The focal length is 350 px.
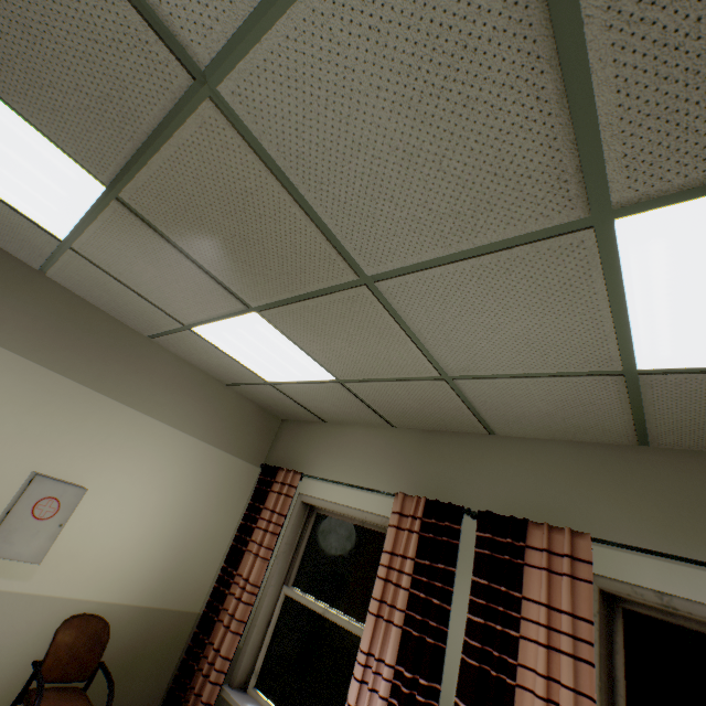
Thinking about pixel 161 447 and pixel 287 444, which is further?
pixel 287 444

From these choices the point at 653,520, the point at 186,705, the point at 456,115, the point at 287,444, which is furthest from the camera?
the point at 287,444

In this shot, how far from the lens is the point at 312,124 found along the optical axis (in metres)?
1.21

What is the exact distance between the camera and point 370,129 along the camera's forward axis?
3.81 feet

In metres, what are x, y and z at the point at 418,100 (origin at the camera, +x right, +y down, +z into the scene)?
(0.19, -0.75, 1.05)

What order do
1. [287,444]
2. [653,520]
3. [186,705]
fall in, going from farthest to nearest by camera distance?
[287,444] > [186,705] > [653,520]

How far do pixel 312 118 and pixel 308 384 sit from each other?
2.47m

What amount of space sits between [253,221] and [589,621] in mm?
2850

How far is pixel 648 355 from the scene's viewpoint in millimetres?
1646

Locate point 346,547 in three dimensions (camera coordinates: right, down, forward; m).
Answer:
(-0.06, 1.91, 3.47)

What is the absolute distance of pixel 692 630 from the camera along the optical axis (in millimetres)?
1969

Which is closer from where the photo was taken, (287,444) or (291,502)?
(291,502)

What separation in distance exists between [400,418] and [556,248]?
2326mm

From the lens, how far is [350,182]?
1.35 m

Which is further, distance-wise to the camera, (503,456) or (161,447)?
(161,447)

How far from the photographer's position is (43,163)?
1.82 metres

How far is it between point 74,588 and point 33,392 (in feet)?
5.75

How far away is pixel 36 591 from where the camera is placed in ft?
9.53

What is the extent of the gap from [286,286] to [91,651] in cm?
360

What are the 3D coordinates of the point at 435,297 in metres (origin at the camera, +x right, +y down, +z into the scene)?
(0.41, -0.28, 1.76)

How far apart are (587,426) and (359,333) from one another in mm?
1672

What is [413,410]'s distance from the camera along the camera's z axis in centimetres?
313

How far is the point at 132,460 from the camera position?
350 centimetres
